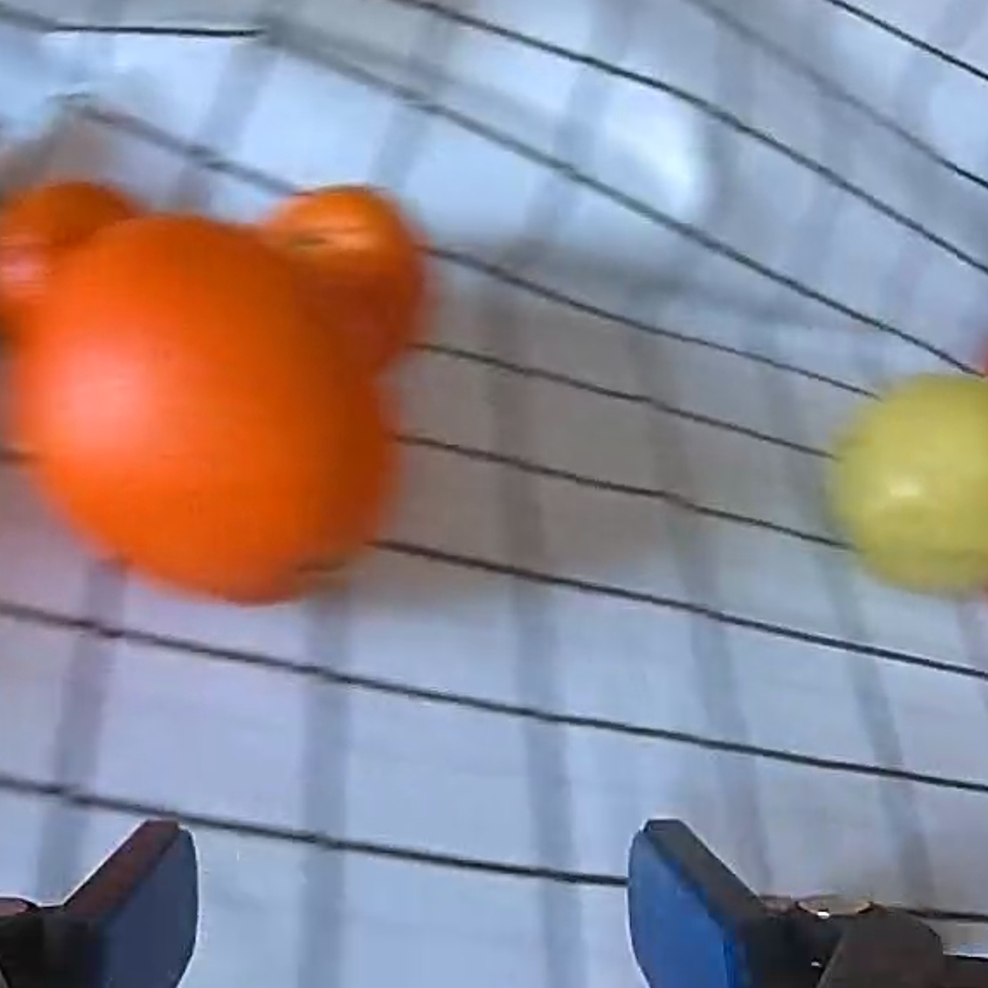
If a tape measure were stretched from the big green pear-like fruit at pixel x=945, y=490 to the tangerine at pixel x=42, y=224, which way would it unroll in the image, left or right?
Left
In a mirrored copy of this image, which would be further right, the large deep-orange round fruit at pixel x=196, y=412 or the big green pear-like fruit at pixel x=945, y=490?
The large deep-orange round fruit
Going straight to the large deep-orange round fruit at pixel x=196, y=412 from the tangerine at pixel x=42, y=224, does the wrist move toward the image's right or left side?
Right
